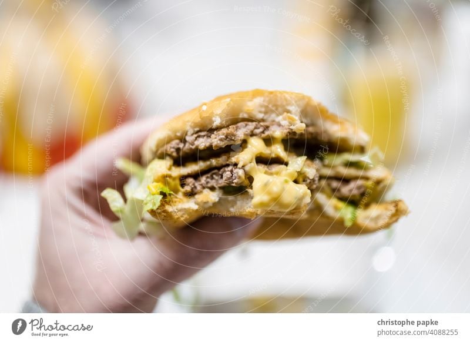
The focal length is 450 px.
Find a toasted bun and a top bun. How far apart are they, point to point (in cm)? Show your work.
Toasted bun: at (242, 202), depth: about 17.7 cm
Top bun: at (256, 112), depth: about 17.8 cm
Offset in the image plane: about 3.6 cm
Depth offset = 17.8 - 17.7 = 0.1 cm
Total distance = sqrt(offset in the image plane^2 + depth offset^2) = sqrt(3.6^2 + 0.1^2) = 3.6 cm
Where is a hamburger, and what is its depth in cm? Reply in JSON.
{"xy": [259, 171], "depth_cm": 17.3}
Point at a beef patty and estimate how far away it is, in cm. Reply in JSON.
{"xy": [237, 137], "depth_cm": 17.6}
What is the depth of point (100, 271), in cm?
21.6
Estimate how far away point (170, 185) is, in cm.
18.3
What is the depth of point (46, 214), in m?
0.231
